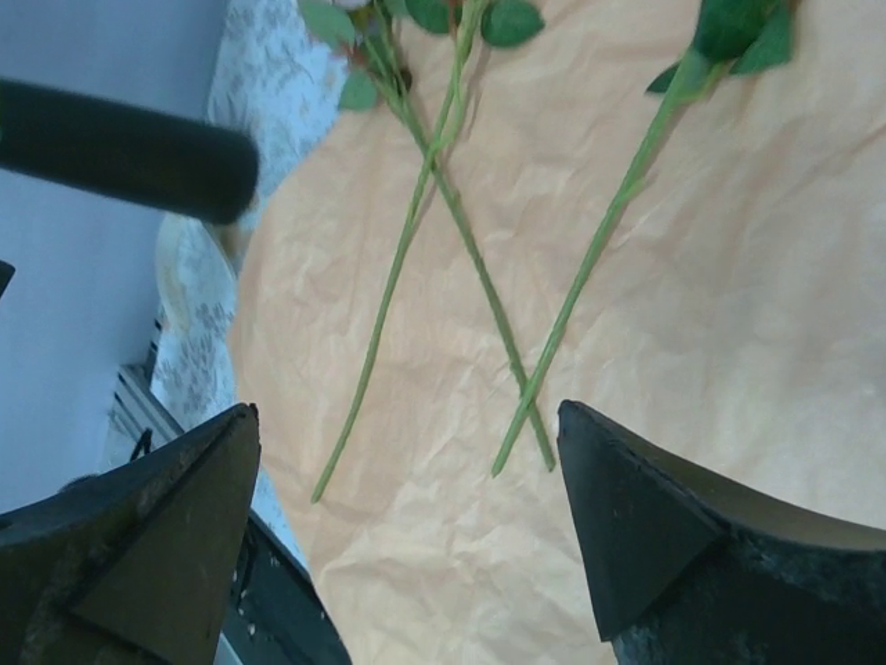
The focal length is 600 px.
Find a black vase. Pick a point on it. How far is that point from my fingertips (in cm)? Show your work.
Where the fingertips would meet: pixel (408, 413), depth ≈ 14.9 cm
Black vase: pixel (139, 155), depth ≈ 51.8 cm
Forward = object depth - fingertip depth = 51.8 - 14.9 = 36.9 cm
Right of the fingertips ≈ -23.6 cm
Down from the fingertips ≈ -17.8 cm
Distance = √(forward² + right² + down²) = √(36.9² + (-23.6)² + (-17.8)²) = 47.3 cm
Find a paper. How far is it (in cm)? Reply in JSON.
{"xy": [778, 340], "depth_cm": 24.6}
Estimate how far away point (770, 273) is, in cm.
24.8
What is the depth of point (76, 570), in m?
0.068
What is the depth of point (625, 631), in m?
0.103
